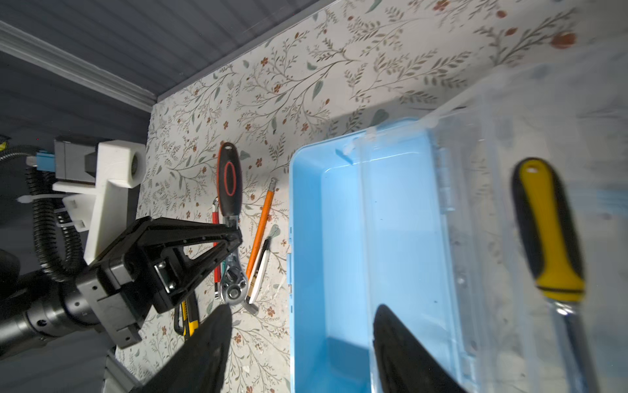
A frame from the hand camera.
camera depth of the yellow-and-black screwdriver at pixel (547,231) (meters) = 0.108
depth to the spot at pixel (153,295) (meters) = 0.184
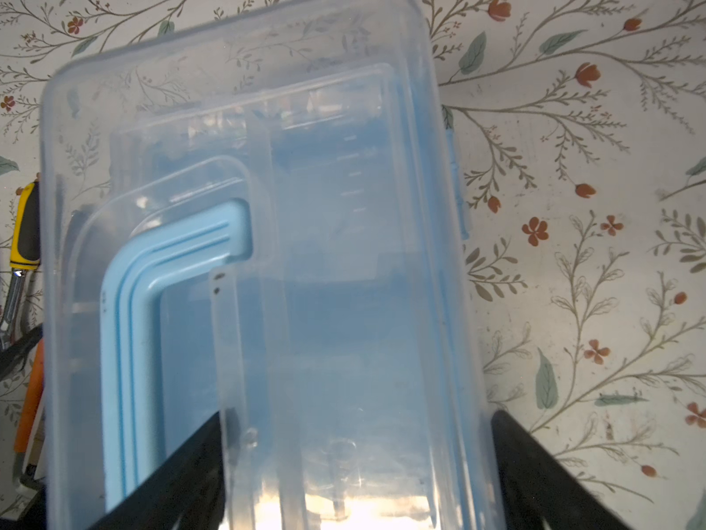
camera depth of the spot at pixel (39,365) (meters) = 0.245
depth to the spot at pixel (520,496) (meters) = 0.077
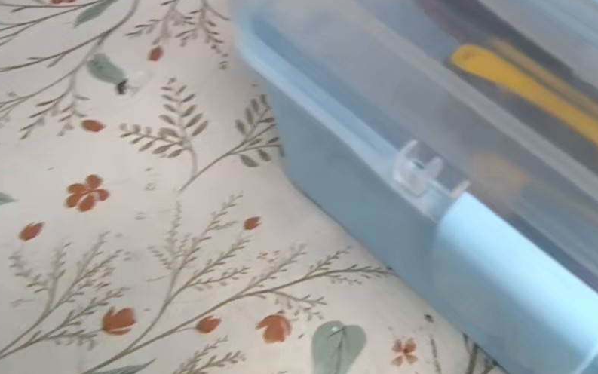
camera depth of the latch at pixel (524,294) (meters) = 0.111
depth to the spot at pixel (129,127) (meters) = 0.270
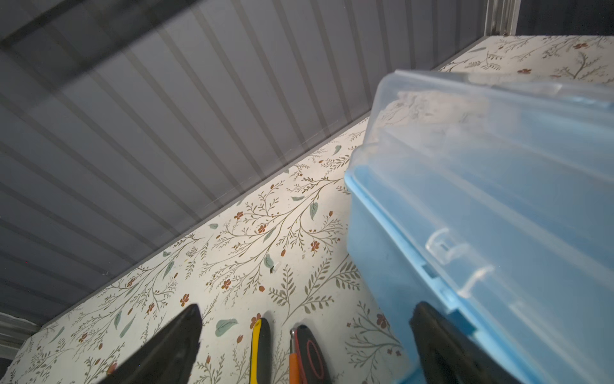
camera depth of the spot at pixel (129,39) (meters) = 0.303
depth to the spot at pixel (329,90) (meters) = 0.431
